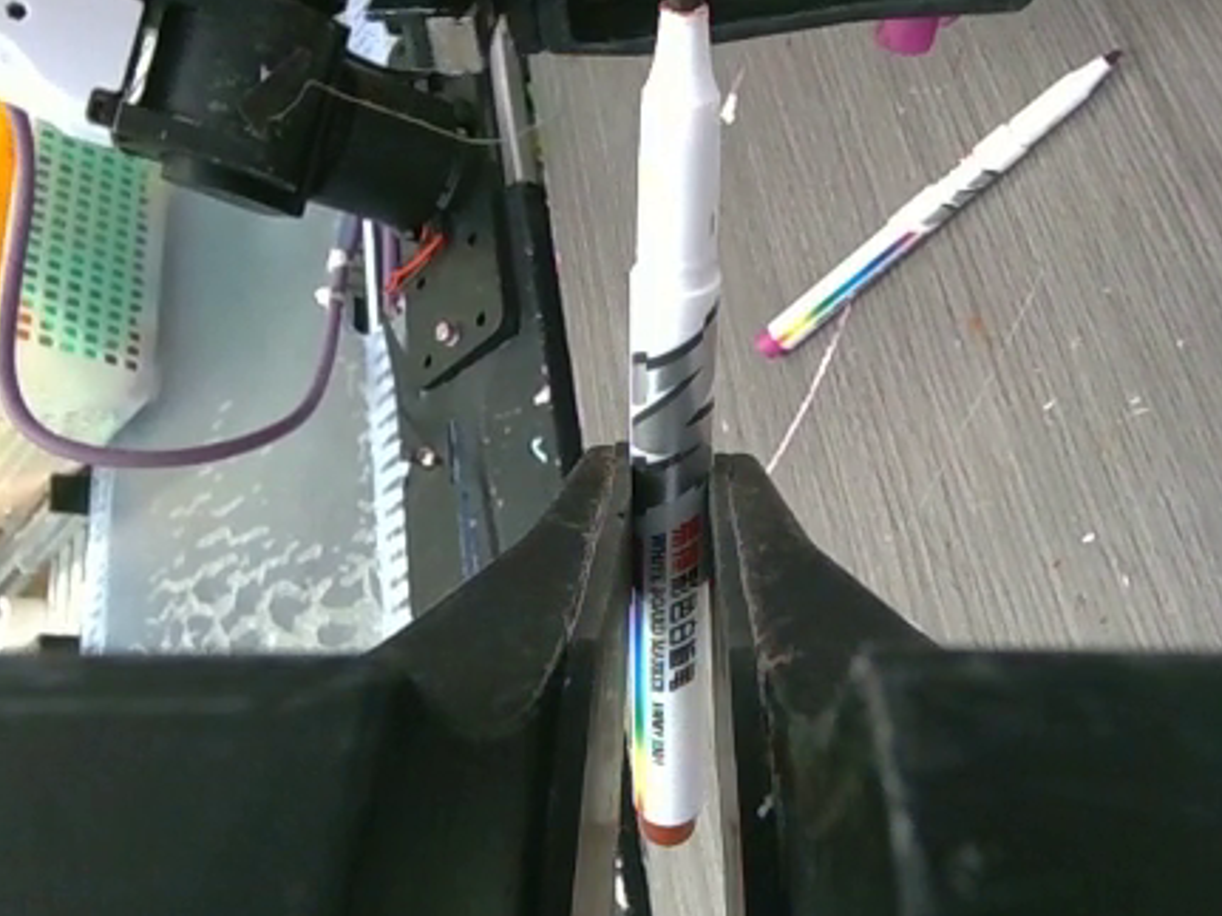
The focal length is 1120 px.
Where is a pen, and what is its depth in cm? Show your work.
Pixel: (934, 208)
Edges: (761, 350), (1118, 52)
Size in the image = √((1118 − 761)² + (350 − 52)²) = 465 px
Actual size ≈ 13.1 cm
Distance = focal length × actual size / size in the image = 1120 × 13.1 / 465 = 31.6 cm
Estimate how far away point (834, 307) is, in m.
0.333
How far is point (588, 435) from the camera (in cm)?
40.9
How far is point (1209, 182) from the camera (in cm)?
26.3
